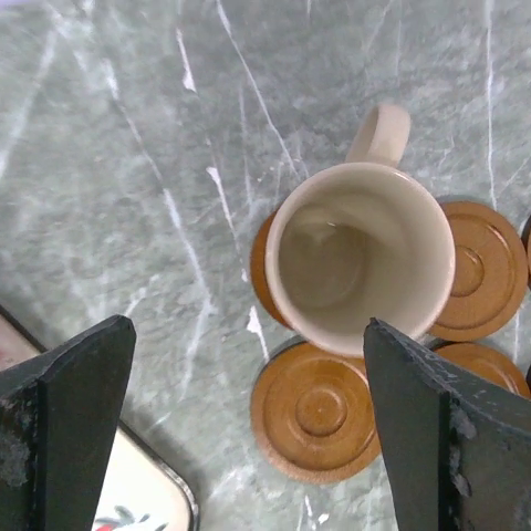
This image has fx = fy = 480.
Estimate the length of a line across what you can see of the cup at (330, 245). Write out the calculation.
Actual span ≈ 9.0 cm
Edges: (264, 270), (440, 206)
Span in the image = sqrt((440 - 264)^2 + (270 - 206)^2) = 187 px
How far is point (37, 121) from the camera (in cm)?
36.4
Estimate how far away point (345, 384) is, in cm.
36.8
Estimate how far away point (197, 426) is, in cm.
36.9
